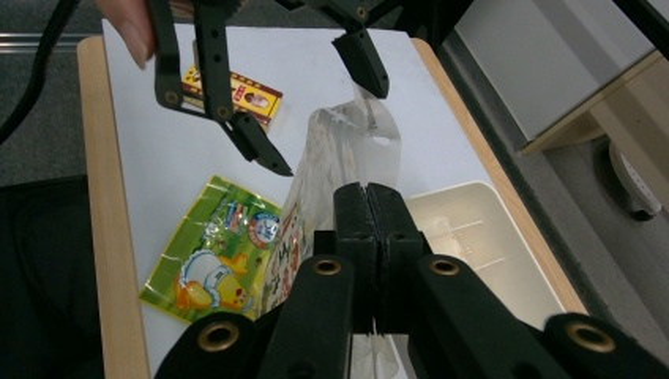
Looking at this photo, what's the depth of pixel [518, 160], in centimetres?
It's about 153 cm away.
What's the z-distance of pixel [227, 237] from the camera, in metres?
Estimated at 0.35 m.
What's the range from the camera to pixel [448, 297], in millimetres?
The depth is 61 mm.
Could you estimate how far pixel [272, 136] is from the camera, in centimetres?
Somewhere near 45 cm.
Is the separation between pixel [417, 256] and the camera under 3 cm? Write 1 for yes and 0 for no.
0
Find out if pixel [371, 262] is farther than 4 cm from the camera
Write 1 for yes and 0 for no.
1
